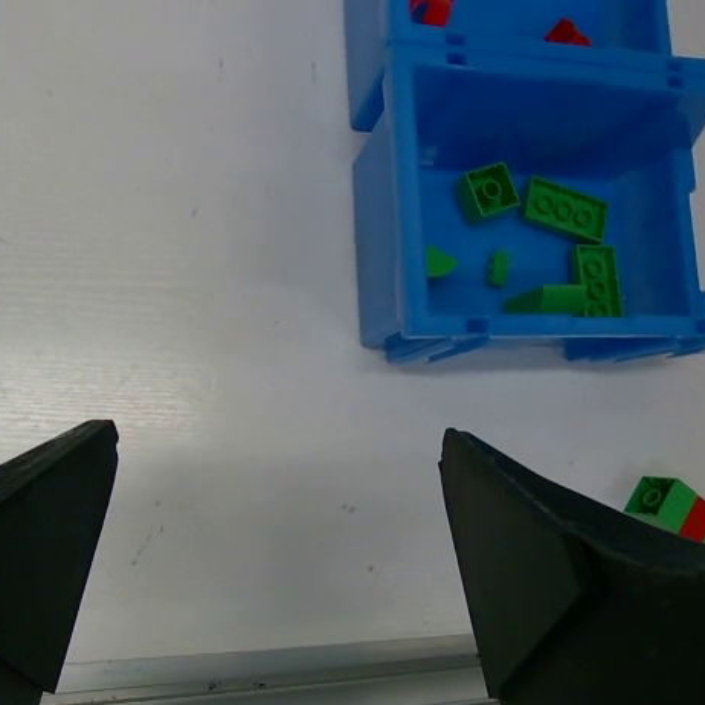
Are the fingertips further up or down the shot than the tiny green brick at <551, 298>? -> down
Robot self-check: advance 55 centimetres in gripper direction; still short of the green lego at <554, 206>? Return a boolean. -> false
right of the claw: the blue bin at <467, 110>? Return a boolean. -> true
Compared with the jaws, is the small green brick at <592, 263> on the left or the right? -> right
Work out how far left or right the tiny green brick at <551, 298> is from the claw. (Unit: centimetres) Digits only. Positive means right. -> 16.2
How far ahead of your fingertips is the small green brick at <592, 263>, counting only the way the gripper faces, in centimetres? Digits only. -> 25.1
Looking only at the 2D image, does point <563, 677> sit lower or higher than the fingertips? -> lower
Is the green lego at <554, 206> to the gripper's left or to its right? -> right
